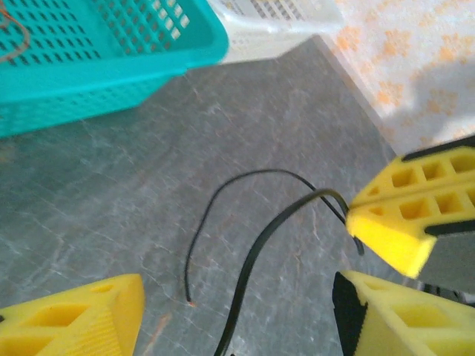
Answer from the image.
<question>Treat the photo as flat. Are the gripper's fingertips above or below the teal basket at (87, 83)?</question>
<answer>The gripper's fingertips appear below the teal basket at (87, 83) in the photo.</answer>
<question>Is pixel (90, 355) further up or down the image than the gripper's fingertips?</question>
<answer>Pixel (90, 355) is further down in the image.</answer>
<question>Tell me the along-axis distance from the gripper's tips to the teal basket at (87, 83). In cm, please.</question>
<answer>8.2cm ahead.</answer>
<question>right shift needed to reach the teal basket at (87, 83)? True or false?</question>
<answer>False</answer>
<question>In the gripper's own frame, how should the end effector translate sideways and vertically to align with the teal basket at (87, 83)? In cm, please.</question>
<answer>It's 7.6cm to the left and 5.2cm up in the gripper's frame.</answer>
